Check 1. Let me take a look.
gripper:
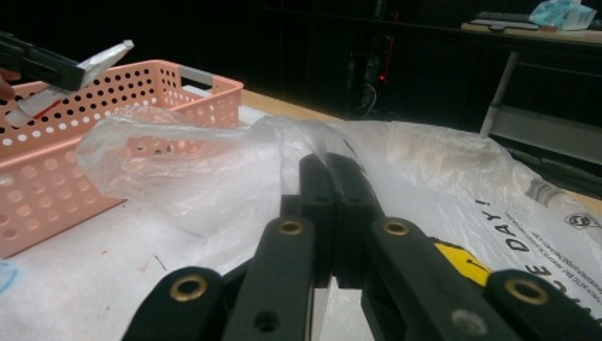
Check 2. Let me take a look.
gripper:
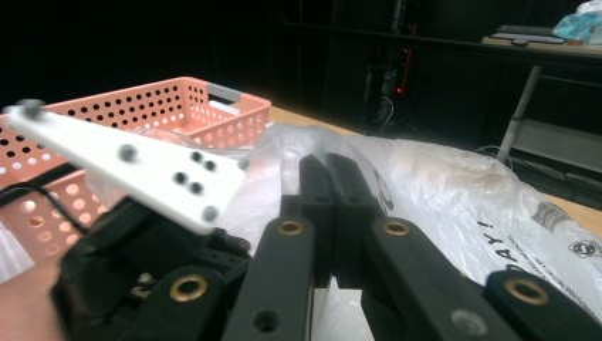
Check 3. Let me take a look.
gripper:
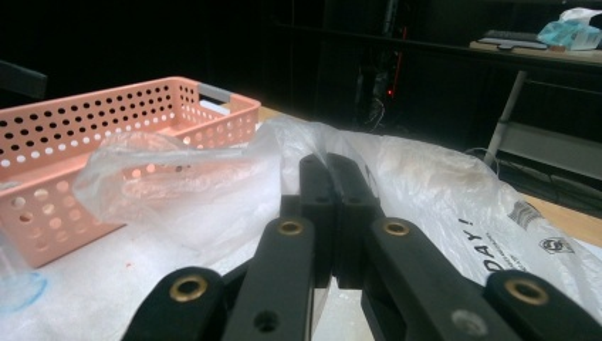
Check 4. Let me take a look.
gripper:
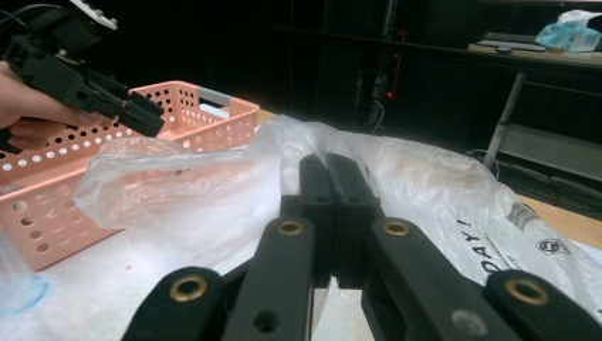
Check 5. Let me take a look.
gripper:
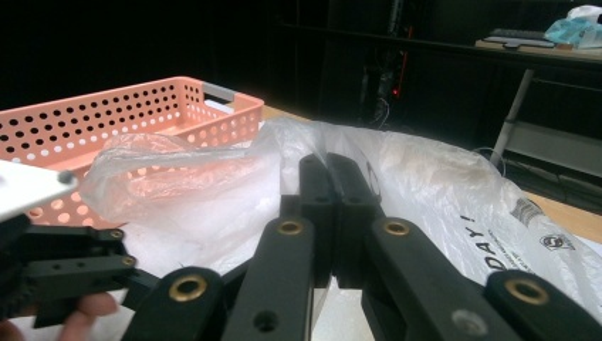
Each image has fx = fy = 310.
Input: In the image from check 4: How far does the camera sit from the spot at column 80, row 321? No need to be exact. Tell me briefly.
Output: Depth: 23 centimeters.
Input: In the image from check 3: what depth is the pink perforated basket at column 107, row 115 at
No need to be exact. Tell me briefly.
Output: The depth is 45 centimeters.
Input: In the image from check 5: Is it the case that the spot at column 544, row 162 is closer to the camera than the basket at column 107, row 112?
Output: nope
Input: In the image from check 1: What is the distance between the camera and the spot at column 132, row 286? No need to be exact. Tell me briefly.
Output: Depth: 23 centimeters.
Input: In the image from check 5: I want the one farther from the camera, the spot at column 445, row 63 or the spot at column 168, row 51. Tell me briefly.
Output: The spot at column 445, row 63, I'd say.
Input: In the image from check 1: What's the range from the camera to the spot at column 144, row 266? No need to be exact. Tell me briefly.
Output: Maybe 25 centimeters.
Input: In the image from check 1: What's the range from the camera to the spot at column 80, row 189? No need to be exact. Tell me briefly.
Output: 28 centimeters.
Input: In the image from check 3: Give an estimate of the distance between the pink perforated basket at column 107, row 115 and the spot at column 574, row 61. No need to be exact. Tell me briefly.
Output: I'd say 105 centimeters.
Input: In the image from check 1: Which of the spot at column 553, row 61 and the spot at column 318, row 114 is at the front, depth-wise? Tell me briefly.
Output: The spot at column 318, row 114 is in front.
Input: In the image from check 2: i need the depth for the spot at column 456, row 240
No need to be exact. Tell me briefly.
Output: Approximately 28 centimeters.
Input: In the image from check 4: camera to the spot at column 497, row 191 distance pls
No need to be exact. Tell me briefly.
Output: Roughly 31 centimeters.
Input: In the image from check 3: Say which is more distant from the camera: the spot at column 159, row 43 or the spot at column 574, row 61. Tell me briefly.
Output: That would be the spot at column 159, row 43.
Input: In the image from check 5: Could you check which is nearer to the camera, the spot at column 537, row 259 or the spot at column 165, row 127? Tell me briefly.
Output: The spot at column 537, row 259 is closer.
